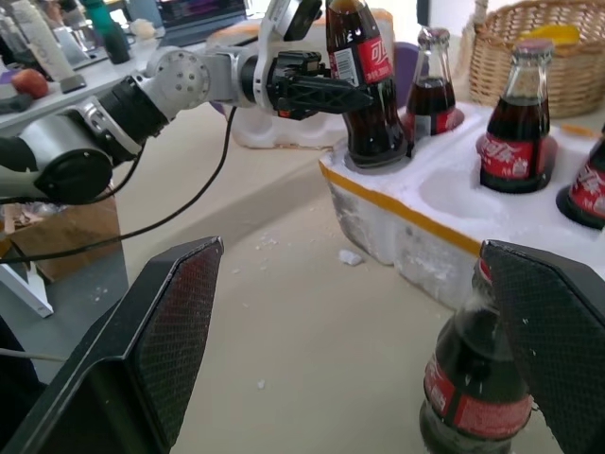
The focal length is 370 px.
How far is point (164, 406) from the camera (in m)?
0.064
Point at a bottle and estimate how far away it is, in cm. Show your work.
Pixel: (517, 158)
Opposite edges: (513, 50), (517, 193)
Apparent size = sqrt((517 - 513)^2 + (193 - 50)^2) = 143 px
True size: about 10.9 cm
Distance from the camera = focal length * true size / apparent size = 370 * 10.9 / 143 = 28.2 cm
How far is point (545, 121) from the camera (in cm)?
28.4
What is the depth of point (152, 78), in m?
0.350
